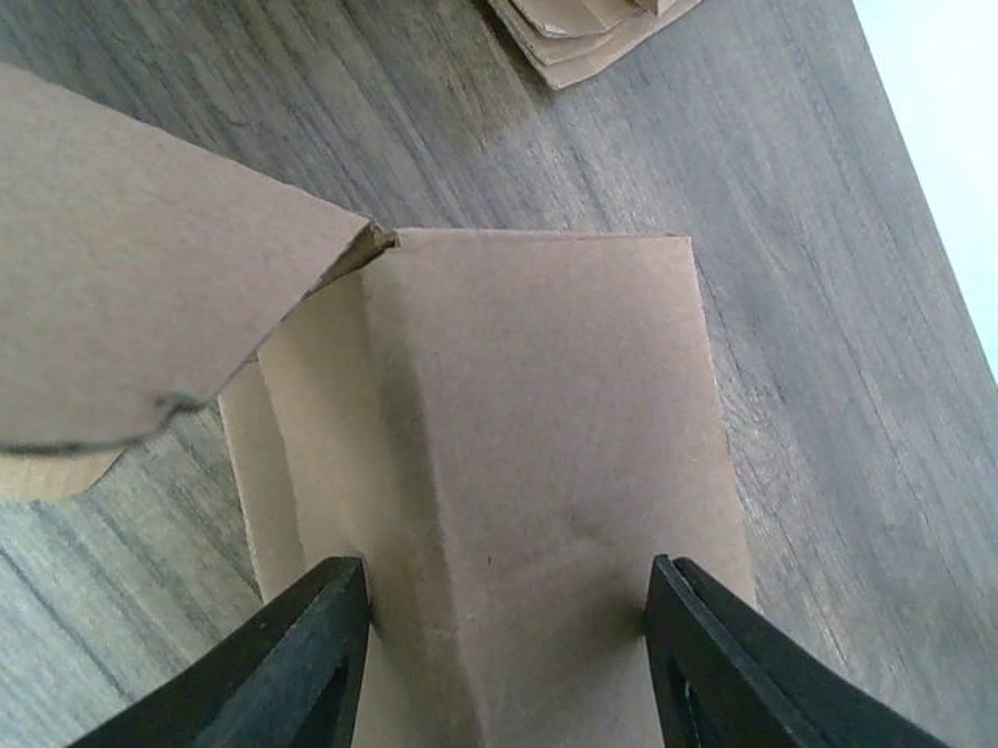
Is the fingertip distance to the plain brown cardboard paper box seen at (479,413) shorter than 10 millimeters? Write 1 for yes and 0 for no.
0
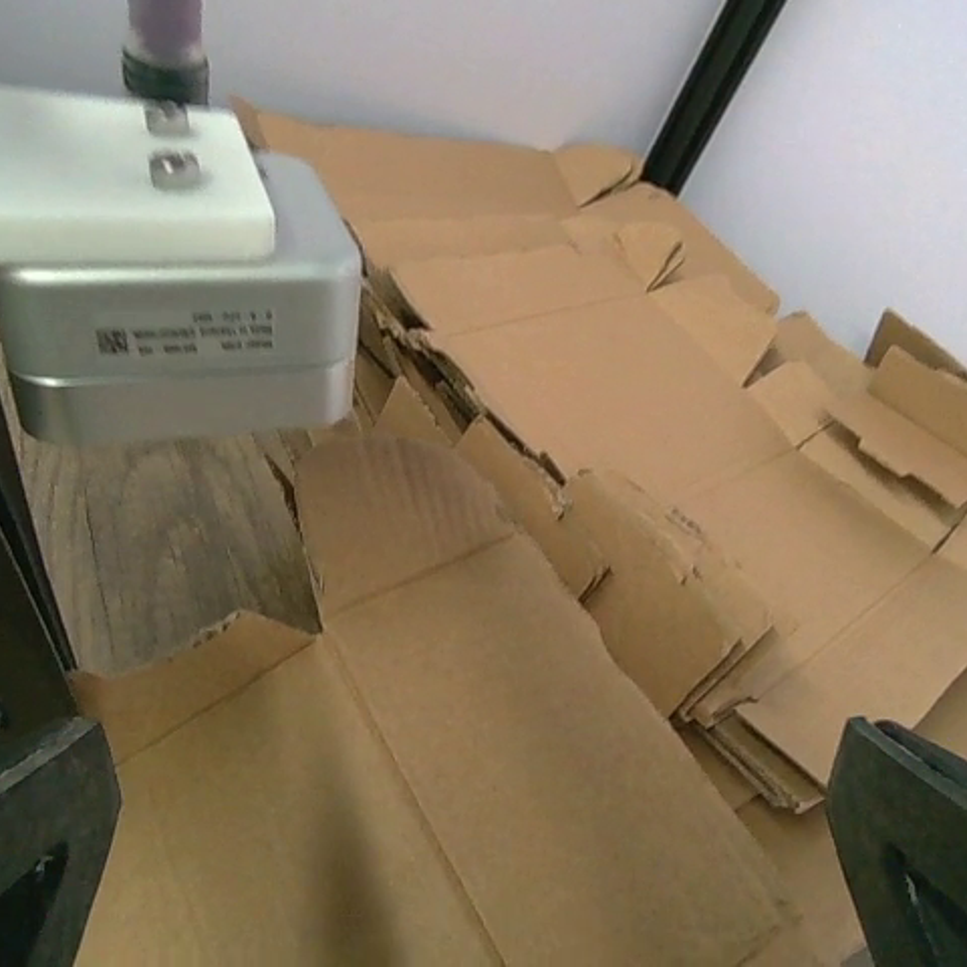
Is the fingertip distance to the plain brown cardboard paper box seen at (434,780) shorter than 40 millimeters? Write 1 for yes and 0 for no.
0
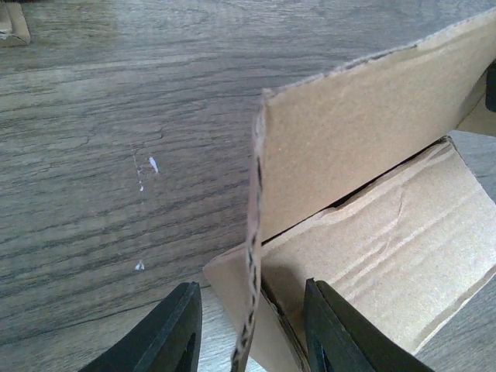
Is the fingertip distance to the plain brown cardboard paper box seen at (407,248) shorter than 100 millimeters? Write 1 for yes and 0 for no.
1
